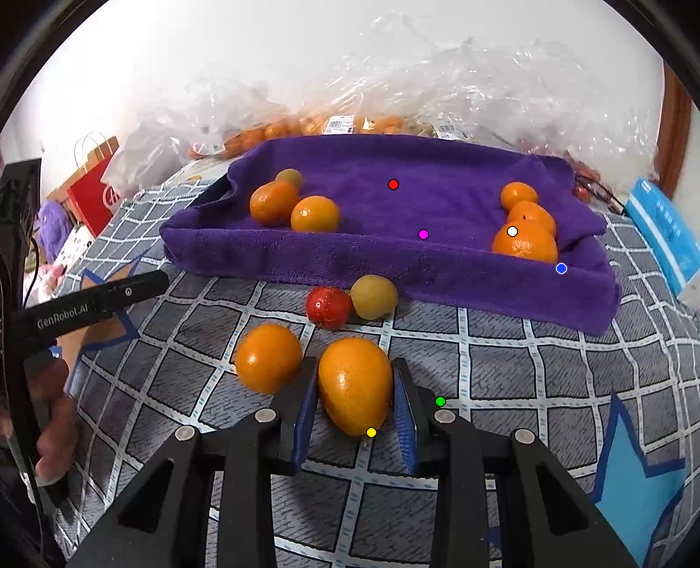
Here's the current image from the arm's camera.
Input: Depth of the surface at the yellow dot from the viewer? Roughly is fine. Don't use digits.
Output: ten centimetres
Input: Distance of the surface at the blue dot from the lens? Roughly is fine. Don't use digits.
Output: twelve centimetres
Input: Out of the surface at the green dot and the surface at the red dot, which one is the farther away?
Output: the surface at the red dot
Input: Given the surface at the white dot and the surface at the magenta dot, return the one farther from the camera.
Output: the surface at the magenta dot
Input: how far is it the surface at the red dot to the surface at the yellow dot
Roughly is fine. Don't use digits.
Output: twenty-two centimetres
